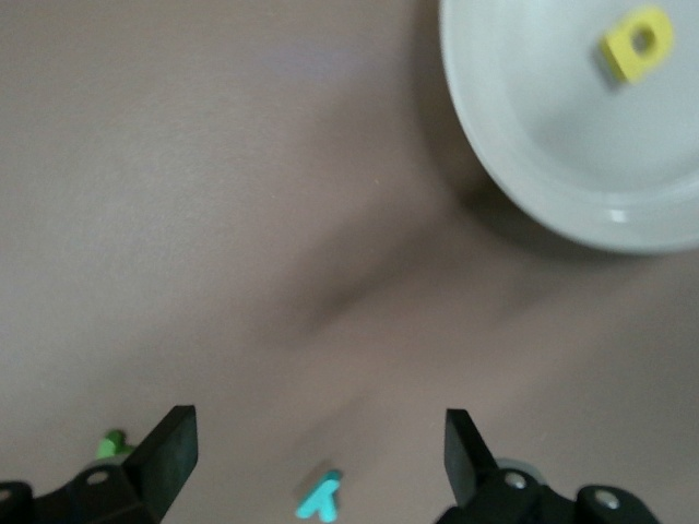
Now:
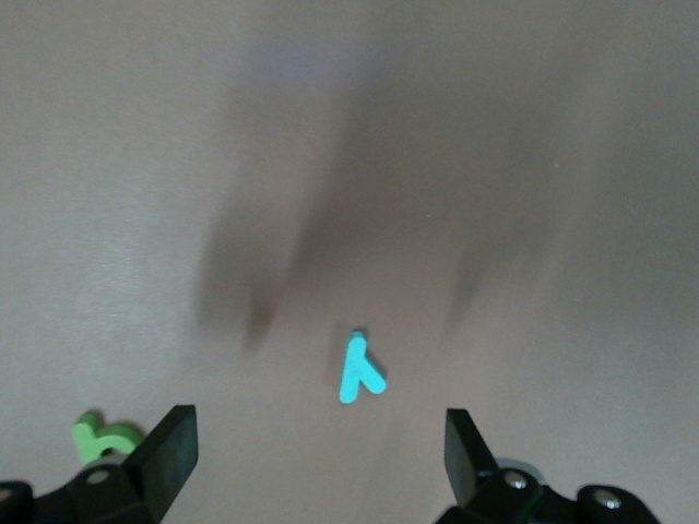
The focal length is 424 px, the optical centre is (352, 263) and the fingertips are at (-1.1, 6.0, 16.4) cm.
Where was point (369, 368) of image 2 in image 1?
[329, 503]
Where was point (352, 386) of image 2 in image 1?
[310, 509]
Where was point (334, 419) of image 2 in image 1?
[286, 519]
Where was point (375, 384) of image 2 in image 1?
[328, 515]
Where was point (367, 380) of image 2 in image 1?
[324, 510]
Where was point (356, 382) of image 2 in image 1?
[314, 508]
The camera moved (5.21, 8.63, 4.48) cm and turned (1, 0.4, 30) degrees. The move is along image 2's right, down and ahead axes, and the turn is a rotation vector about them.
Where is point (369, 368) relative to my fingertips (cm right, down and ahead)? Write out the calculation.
In image 1: (329, 503)
Lens distortion: small
Without the rotation = (329, 503) rotated by (-1, -0.4, -30) degrees = (452, 492)
Shift in y = 492 - 368 = 124 px
Pixels from centre = 492 - 263 = 229 px
Depth = (focal length * move down - pixels from centre * move ahead) / shift = (424 * 8.63 - 229 * 4.48) / 124 = (3659.12 - 1025.92) / 124 = 2633.2 / 124 = 21.2 cm
Right of the camera = (x - centre x) * depth / focal length = (369 - 352) * 21.2 / 424 = 0.8 cm
Down from the camera = (y - centre y) * depth / focal length = (368 - 263) * 21.2 / 424 = 5.2 cm
Offset = (right, down, depth) - fingertips = (0.8, 5.2, 21.2) - (-1.1, 6.0, 16.4) = (1.9, -0.8, 4.8) cm
Is that point where the fingertips would close? no
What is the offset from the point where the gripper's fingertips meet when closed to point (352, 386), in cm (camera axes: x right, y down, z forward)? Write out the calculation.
In image 1: (310, 509)
Lens distortion: small
Without the rotation = (310, 509) rotated by (-1, -0.4, -30) degrees = (439, 507)
Shift in y = 507 - 386 = 121 px
Pixels from centre = 507 - 263 = 244 px
Depth = (focal length * move down - pixels from centre * move ahead) / shift = (424 * 8.63 - 244 * 4.48) / 121 = (3659.12 - 1093.12) / 121 = 2566 / 121 = 21.2 cm
Right of the camera = (x - centre x) * depth / focal length = (352 - 352) * 21.2 / 424 = 0.0 cm
Down from the camera = (y - centre y) * depth / focal length = (386 - 263) * 21.2 / 424 = 6.1 cm
Offset = (right, down, depth) - fingertips = (0.0, 6.1, 21.2) - (-1.1, 6.0, 16.4) = (1.1, 0.1, 4.8) cm
Is that point where the fingertips would close? no
